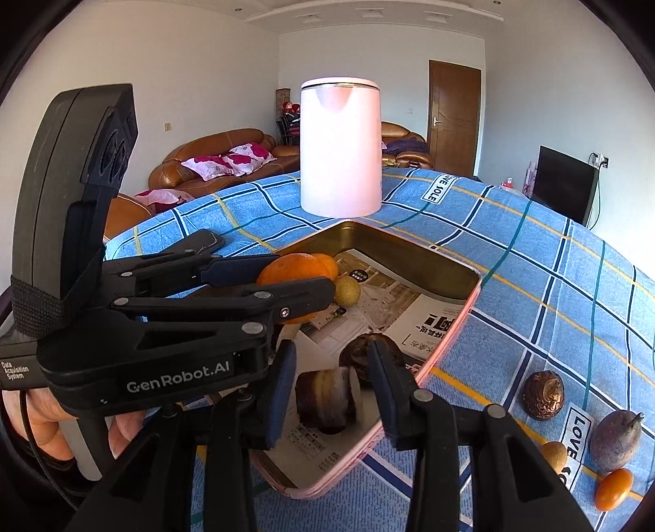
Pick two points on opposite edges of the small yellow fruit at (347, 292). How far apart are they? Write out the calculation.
True size ≈ 2.7 cm
Endpoints: (347, 275), (348, 307)
Apparent size = √((348 - 347)² + (307 - 275)²) = 32 px
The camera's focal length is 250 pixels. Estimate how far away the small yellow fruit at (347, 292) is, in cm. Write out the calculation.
Distance = focal length × true size / apparent size = 250 × 2.7 / 32 = 21.1 cm
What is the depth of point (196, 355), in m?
0.061
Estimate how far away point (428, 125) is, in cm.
328.1
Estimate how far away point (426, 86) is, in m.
2.877
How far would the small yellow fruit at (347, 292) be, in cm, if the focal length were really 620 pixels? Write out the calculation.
Distance = focal length × true size / apparent size = 620 × 2.7 / 32 = 52.3 cm
